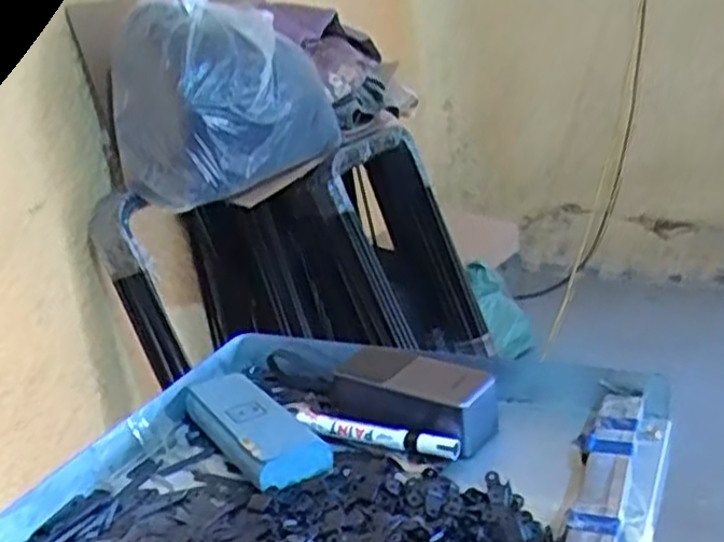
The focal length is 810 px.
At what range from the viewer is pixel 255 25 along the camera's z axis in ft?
4.416

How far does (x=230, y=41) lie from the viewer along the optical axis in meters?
1.349

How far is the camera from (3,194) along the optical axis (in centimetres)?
140.1

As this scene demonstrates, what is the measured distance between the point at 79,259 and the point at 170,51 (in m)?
0.447

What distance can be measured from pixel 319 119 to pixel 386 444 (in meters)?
0.944

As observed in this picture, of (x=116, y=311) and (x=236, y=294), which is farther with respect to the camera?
(x=236, y=294)

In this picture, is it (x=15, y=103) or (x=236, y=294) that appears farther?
(x=236, y=294)

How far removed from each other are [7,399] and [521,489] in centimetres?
116.2

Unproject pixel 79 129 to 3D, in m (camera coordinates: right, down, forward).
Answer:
(-0.513, -0.255, 1.504)

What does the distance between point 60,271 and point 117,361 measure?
230 millimetres

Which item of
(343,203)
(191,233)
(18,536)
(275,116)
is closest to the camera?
(18,536)

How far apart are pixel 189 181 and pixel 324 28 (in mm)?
459

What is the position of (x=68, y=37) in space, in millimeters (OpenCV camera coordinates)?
(-515, -409, 1464)

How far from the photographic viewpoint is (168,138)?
1.353 m

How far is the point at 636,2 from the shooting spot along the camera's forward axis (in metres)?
1.898

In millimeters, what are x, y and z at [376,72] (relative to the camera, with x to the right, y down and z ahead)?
(31, -406, 1683)

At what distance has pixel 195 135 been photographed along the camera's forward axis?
133.0 centimetres

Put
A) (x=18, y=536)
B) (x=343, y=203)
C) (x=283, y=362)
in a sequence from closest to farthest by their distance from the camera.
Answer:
(x=18, y=536) < (x=283, y=362) < (x=343, y=203)

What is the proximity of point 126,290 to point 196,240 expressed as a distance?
0.313m

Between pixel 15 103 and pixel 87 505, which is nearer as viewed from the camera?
pixel 87 505

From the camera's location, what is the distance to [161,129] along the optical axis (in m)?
1.361

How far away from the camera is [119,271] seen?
147.7 centimetres

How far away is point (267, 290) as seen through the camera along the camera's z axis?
171.1cm
